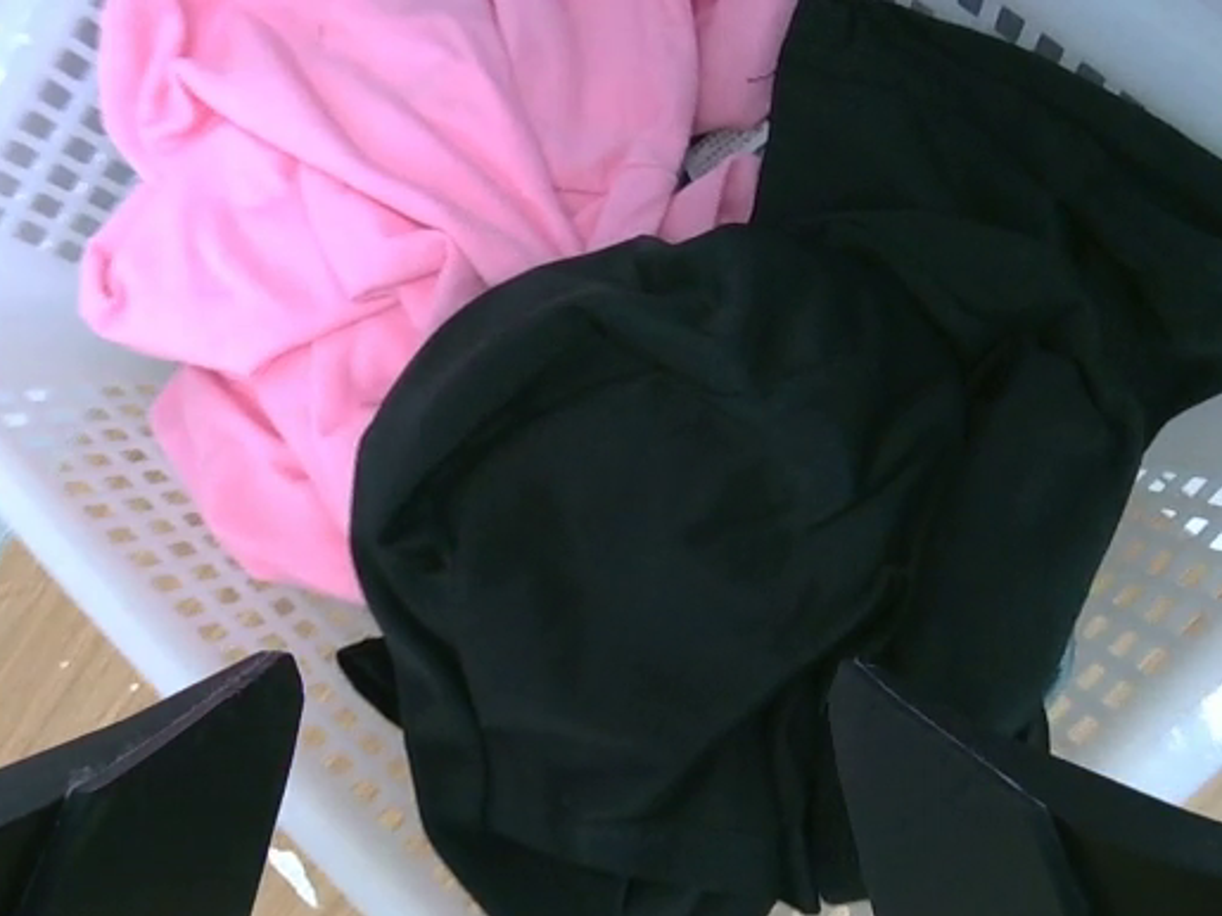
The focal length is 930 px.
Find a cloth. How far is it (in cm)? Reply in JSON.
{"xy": [705, 468], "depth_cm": 20.8}
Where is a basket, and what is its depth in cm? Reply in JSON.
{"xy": [1201, 634], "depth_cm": 18.4}
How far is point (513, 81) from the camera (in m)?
0.238
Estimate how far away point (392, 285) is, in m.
0.237
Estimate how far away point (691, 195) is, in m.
0.230
